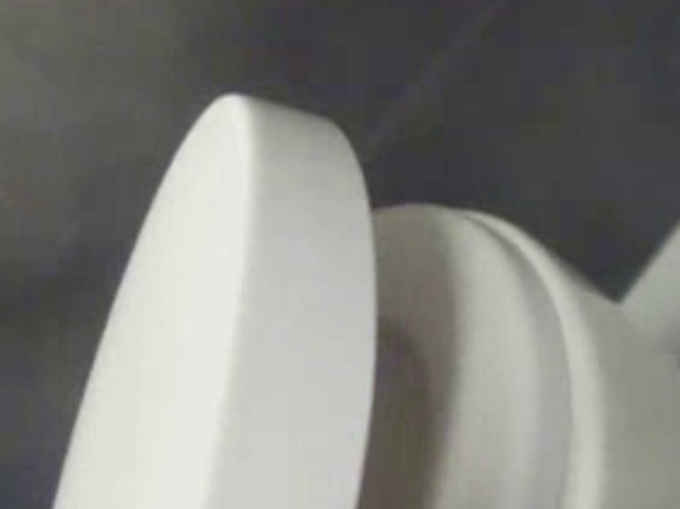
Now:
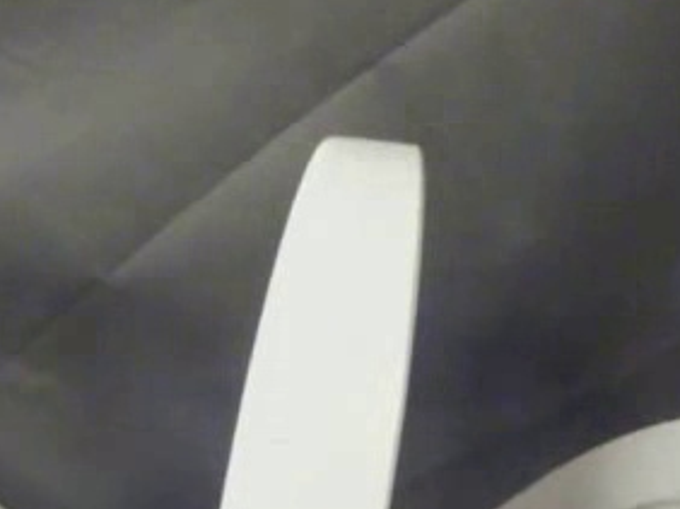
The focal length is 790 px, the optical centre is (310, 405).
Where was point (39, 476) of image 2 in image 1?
out of view
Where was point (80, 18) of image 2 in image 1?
out of view
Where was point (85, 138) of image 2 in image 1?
out of view
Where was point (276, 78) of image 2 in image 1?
out of view
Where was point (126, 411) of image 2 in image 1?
out of view
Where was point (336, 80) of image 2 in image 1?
out of view
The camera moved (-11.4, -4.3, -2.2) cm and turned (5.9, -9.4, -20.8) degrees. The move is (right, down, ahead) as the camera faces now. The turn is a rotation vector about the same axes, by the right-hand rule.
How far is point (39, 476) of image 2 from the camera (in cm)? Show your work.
Same point in image 1: out of view, so can't triangulate
Depth by eye ≈ 83.6 cm
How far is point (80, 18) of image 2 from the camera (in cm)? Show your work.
Same point in image 1: out of view, so can't triangulate
Depth by eye ≈ 59.5 cm
